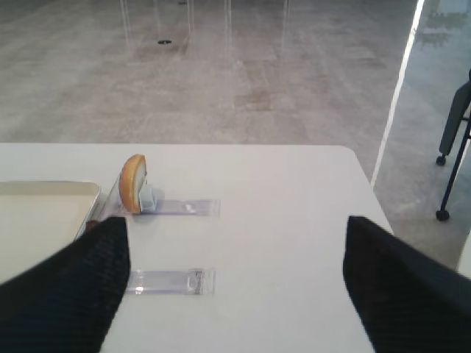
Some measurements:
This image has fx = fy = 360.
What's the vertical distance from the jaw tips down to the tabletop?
I'd estimate 310 mm.
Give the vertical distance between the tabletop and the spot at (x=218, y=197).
Its height is 0 mm.
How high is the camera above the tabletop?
The camera is at 399 mm.
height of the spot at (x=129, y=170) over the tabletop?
Its height is 89 mm.
